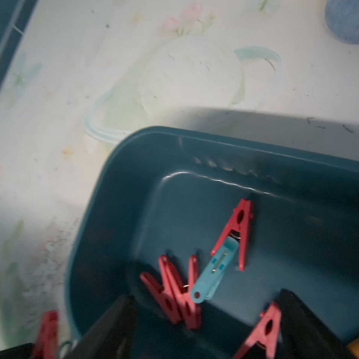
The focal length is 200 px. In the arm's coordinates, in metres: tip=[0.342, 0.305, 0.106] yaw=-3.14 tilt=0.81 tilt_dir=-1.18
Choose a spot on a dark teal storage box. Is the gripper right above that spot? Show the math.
Dark teal storage box: at (129, 139)
Where the gripper would land: (240, 276)
Error right in the image ~ -0.076 m
Error up in the image ~ 0.103 m
Image right, in the arm's axes = (cos(yaw), sin(yaw)) = (cos(-3.14), sin(-3.14)) = (-1.000, -0.002)
Image up, in the arm's axes = (-sin(yaw), cos(yaw)) = (0.002, -1.000)
Move = error right * image right + error up * image up = -0.076 * (-1.000, -0.002) + 0.103 * (0.002, -1.000) = (0.076, -0.103) m
New position = tip + move = (0.342, 0.305) + (0.076, -0.103) = (0.418, 0.202) m
Distance to move = sqrt(0.076**2 + (-0.103)**2) = 0.128 m
Lined up (within 0.02 m)? 0.128 >= 0.02, so no
